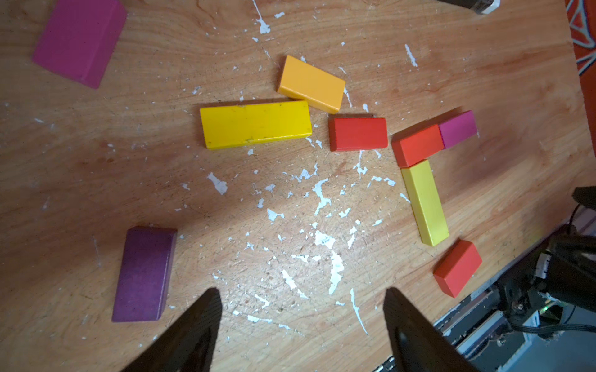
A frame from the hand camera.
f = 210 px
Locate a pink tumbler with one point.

This photo doesn't show any pink tumbler.

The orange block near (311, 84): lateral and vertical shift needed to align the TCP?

right: 0.009m, up: 0.075m

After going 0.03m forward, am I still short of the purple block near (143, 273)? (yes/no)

yes

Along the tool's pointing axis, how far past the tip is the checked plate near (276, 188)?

I don't see the checked plate anywhere in the frame.

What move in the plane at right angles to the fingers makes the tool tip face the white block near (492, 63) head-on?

This photo doesn't show any white block.

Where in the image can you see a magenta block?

(79, 42)

